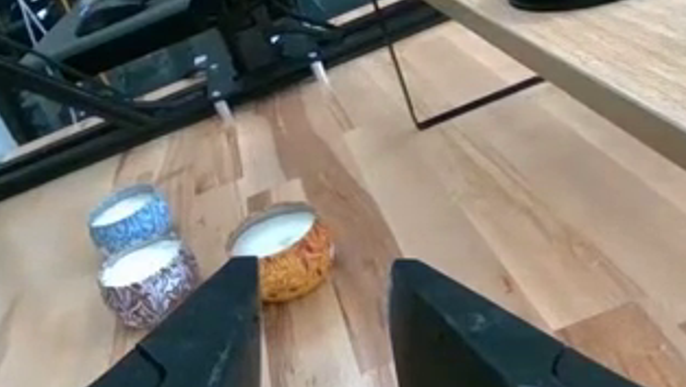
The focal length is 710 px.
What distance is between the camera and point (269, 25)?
74.7cm

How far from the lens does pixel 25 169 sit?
76.5 centimetres

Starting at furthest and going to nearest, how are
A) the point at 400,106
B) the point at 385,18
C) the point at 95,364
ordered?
1. the point at 385,18
2. the point at 400,106
3. the point at 95,364

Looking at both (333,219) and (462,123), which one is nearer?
(333,219)

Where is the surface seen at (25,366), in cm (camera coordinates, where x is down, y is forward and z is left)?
(11.3, 44.7, 20.8)

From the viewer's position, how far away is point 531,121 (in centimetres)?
51.0

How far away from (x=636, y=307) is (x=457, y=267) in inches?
3.72

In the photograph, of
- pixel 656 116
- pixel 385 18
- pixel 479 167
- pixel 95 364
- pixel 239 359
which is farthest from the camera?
pixel 385 18

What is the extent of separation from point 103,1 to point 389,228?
0.883 metres

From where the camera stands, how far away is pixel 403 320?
9.7 cm

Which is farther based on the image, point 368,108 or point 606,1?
point 368,108

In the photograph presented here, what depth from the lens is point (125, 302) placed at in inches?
16.67

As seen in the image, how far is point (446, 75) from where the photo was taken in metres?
0.629

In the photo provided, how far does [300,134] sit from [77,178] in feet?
0.864

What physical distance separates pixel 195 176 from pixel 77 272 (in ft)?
0.451

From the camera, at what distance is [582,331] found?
32.8 centimetres

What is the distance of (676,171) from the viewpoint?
40.8cm

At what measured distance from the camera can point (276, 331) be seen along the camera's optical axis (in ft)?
1.303

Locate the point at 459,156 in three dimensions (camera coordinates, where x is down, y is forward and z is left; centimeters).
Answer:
(-2.6, 49.9, -7.9)

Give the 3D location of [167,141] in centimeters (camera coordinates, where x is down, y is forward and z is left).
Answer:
(-5.5, 73.0, 18.6)

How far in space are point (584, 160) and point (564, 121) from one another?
2.23 inches

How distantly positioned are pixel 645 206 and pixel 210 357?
1.186 feet

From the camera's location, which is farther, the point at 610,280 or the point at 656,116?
the point at 610,280
